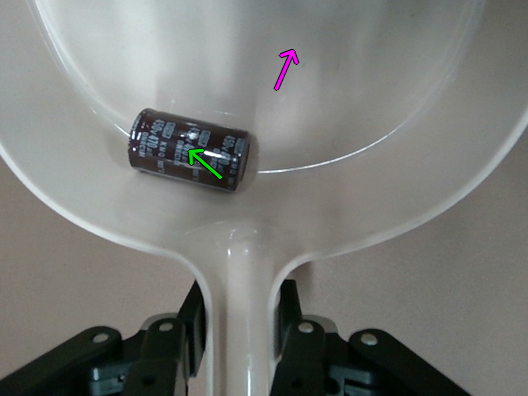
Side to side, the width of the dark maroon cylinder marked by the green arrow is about 3.0 cm.
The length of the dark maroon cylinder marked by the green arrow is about 5.6 cm.
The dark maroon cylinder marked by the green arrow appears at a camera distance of 16.9 cm.
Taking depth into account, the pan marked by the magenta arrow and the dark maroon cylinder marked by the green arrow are 6.9 cm apart.
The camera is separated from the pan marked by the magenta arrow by 17.4 cm.
